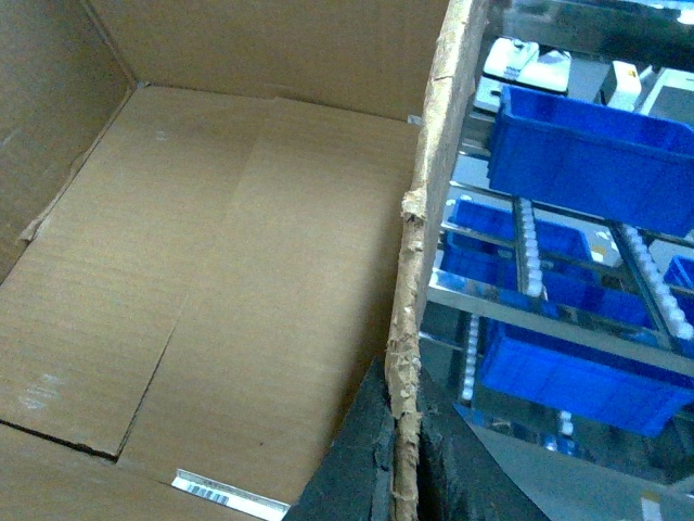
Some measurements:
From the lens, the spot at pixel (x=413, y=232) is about 83 millimeters away.
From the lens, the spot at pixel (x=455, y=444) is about 70 millimeters away.
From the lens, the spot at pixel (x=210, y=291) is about 296 millimeters away.
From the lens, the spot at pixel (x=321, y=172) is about 332 millimeters away.
